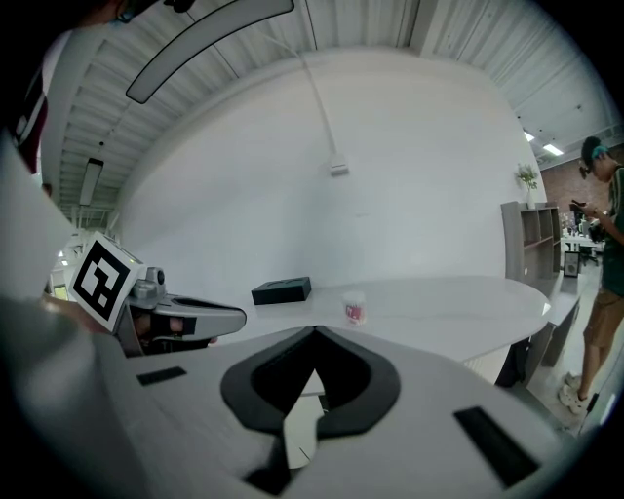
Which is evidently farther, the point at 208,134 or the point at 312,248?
the point at 208,134

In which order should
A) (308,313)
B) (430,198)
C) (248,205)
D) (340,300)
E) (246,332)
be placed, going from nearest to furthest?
(246,332) → (308,313) → (340,300) → (430,198) → (248,205)

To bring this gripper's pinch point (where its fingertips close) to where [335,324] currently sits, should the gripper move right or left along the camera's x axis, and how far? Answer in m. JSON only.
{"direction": "right", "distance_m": 0.064}

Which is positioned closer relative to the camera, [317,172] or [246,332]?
[246,332]

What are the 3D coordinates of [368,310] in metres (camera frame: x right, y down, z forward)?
(0.158, 0.176, 0.399)

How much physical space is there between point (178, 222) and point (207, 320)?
46.33 inches

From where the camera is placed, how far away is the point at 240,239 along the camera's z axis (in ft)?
2.48

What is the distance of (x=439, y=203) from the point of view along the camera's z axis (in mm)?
568

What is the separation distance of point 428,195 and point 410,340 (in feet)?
2.17

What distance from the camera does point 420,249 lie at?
60.1 centimetres

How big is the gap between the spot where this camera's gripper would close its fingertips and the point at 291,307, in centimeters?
45.4

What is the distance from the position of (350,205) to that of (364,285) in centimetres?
36.7

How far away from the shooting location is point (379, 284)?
0.60 m

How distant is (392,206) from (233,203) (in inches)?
32.66

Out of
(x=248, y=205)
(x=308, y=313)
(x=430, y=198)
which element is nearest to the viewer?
(x=308, y=313)

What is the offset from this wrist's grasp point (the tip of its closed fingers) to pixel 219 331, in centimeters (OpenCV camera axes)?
(-9.7, 3.7, 2.8)

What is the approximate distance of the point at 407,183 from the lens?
593mm

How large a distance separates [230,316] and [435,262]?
80.9cm

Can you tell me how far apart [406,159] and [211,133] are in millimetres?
1281

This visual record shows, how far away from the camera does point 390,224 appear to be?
62.2cm

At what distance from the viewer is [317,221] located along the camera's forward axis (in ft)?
2.23

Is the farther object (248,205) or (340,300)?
(248,205)

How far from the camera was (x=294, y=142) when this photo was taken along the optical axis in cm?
67.4

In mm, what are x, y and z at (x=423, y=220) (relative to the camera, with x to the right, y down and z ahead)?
(512, -139, 591)

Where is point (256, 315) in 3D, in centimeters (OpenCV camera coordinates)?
(-20.9, 23.8, 49.4)

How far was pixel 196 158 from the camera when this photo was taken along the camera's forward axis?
80.3cm

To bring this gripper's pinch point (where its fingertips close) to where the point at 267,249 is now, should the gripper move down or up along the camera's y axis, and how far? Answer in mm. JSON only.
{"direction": "up", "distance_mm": 55}
